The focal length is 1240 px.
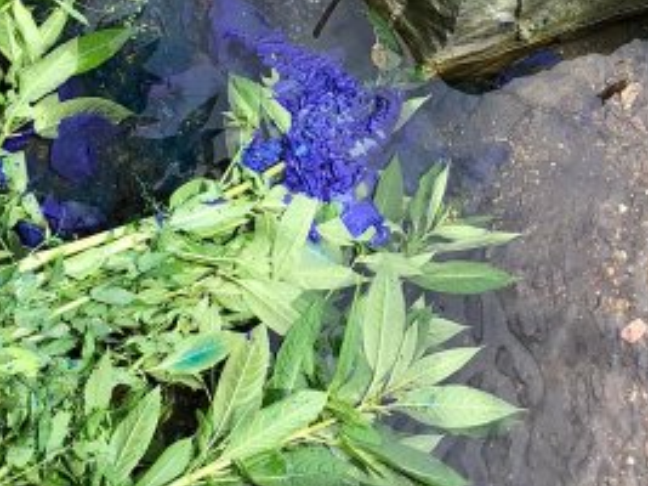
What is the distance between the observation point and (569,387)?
119 inches

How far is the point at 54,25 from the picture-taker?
9.40 feet

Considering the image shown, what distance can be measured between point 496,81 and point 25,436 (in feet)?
5.08

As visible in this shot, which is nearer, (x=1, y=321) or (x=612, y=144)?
(x=1, y=321)

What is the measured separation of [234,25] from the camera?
319cm

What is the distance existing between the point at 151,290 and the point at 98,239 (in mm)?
172

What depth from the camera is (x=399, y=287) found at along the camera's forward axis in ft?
8.60

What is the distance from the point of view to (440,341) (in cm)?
279

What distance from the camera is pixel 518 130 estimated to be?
3.22m

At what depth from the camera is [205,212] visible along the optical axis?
2.68m

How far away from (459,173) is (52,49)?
105cm

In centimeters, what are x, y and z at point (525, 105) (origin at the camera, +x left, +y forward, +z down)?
(-52, 326, -35)

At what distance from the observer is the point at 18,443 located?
2494 mm

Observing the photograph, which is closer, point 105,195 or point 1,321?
point 1,321

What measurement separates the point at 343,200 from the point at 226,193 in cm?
27

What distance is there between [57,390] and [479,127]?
132 centimetres

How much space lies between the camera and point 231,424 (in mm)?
2490

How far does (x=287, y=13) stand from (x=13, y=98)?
0.81m

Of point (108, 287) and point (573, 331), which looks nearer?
point (108, 287)

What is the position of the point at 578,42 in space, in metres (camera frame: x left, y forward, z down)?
(-0.67, 3.36, -0.53)

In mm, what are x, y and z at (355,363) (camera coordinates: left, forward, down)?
(-66, 2656, 256)
